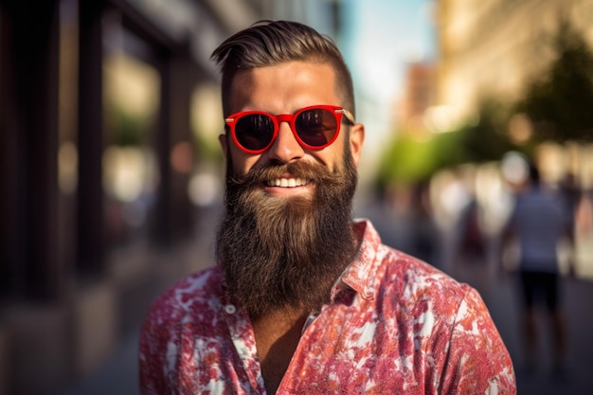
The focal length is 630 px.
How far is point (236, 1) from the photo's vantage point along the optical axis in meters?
19.2

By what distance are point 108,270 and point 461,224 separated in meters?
4.54

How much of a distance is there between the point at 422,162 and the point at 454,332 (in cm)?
4925

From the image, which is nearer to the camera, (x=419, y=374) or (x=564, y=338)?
(x=419, y=374)

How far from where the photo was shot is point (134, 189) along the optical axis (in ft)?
67.8

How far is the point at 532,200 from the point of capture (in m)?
6.22

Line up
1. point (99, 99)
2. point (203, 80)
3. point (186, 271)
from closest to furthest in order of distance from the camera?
point (99, 99) → point (186, 271) → point (203, 80)

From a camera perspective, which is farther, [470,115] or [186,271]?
[470,115]

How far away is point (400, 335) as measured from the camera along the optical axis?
1598 millimetres

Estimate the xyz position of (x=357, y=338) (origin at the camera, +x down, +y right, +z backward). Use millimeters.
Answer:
(367, 159, -1629)

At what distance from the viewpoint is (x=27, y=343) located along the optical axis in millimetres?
4934

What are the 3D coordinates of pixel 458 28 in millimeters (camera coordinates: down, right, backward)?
(-16592, 15893, -61656)

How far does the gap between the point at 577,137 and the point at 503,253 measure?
8420mm

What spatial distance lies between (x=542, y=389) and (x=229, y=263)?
440 cm

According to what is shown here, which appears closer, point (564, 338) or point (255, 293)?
point (255, 293)

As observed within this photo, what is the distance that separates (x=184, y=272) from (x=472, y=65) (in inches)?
1911

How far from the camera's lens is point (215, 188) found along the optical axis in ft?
84.3

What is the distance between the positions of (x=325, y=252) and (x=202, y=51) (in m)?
12.3

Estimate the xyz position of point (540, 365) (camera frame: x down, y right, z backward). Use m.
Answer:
(1.63, 2.37, -6.08)

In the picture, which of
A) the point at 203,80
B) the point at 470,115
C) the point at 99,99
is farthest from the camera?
the point at 470,115

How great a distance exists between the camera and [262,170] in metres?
1.82

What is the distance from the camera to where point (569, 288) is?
35.3 ft

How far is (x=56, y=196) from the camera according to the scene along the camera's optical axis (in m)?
5.64
